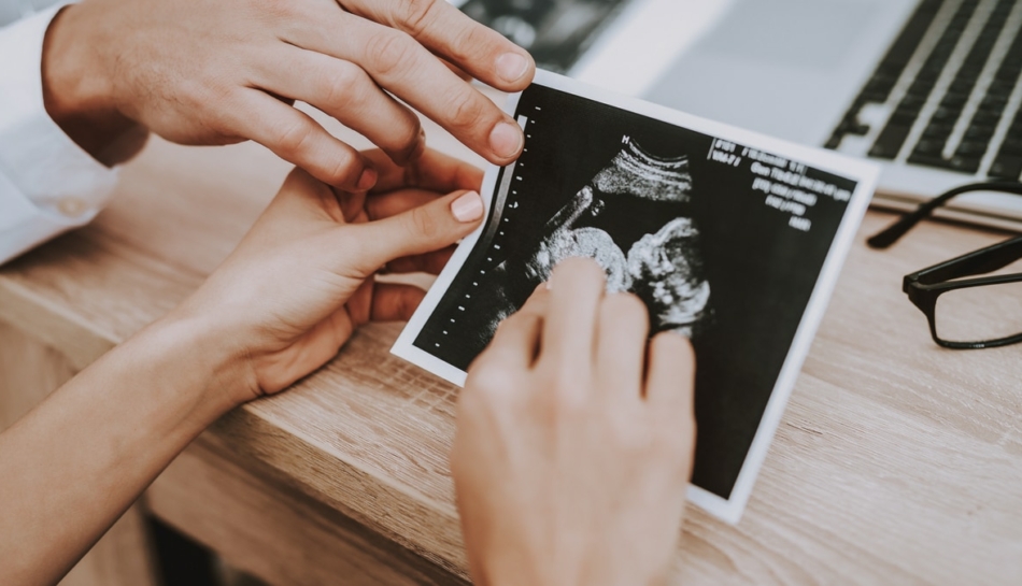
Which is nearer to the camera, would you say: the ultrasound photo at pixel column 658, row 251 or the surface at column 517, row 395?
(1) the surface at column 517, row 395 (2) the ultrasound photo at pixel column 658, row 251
(1) the surface at column 517, row 395
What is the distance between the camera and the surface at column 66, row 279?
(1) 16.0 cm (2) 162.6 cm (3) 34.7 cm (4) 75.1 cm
(3) 34.7 cm
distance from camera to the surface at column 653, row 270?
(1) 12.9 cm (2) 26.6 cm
(2) 26.6 cm
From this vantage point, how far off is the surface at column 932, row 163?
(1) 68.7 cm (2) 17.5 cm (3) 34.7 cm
(3) 34.7 cm
